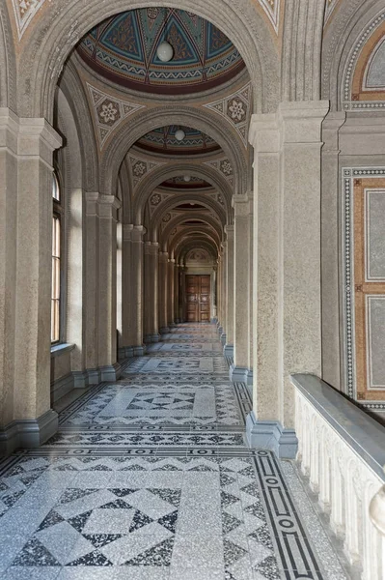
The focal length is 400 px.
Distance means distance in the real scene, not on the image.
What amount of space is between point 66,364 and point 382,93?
6.41 metres

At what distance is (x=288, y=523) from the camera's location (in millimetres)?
2965

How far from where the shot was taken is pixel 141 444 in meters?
4.63

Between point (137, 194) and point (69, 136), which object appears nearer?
point (69, 136)

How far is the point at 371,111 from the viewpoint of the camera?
15.5ft

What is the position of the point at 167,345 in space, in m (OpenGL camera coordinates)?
(-0.90, -2.00, -14.41)

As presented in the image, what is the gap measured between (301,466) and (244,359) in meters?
4.52

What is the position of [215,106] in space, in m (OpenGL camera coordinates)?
(0.49, 3.83, -8.39)

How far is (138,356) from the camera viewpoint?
11.8 meters

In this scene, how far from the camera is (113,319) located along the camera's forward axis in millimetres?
8297

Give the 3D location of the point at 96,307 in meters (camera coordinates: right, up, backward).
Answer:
(-1.92, -0.35, -7.95)

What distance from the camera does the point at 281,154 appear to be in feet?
14.5

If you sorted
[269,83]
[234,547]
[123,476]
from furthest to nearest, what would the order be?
[269,83]
[123,476]
[234,547]

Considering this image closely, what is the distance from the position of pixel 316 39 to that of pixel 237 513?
15.3 ft

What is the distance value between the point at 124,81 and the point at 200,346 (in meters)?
8.78

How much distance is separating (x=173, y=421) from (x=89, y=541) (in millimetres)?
2791

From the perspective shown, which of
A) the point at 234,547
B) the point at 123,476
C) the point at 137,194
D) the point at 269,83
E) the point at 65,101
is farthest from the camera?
the point at 137,194

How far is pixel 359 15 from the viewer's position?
4562 mm

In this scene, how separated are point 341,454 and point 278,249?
2438 mm

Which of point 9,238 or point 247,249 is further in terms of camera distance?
point 247,249

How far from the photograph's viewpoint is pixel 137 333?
12.0 meters

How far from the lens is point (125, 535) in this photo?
9.27ft
